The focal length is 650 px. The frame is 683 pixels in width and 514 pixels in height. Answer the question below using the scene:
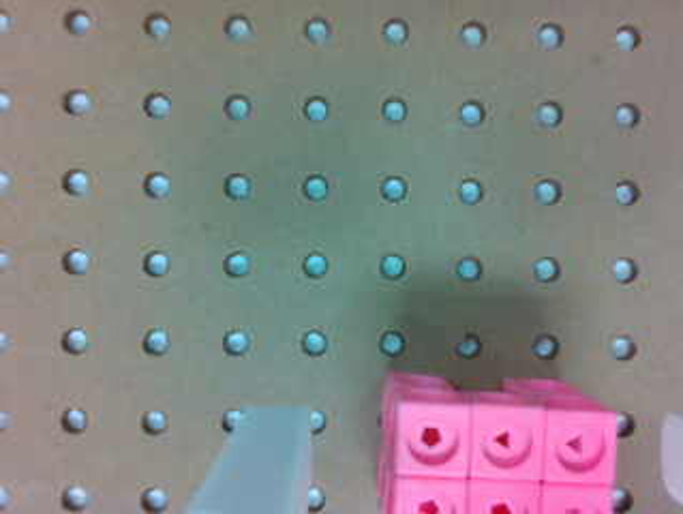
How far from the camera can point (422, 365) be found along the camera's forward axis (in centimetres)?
21.3

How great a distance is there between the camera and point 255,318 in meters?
0.21

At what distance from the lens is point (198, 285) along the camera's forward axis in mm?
211

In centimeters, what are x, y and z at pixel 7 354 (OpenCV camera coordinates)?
(-10.5, 3.1, 21.0)

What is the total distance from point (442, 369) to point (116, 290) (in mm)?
107

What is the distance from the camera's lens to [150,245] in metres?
0.21

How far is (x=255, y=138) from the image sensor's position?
21.0cm

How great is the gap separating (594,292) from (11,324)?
0.19 metres

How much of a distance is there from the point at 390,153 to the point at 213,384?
9.4 cm

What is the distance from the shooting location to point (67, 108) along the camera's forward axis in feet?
0.69

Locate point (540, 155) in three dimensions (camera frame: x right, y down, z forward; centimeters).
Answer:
(6.5, -3.3, 21.3)

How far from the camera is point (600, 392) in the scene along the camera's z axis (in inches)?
8.49

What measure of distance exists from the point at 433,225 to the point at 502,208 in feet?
0.07

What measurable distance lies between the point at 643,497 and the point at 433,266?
0.10 meters

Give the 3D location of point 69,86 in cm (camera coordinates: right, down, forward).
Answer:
(-8.6, -5.4, 20.9)

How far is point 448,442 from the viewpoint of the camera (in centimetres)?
17.6

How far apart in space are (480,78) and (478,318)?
3.05 inches

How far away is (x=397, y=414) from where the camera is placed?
177 mm
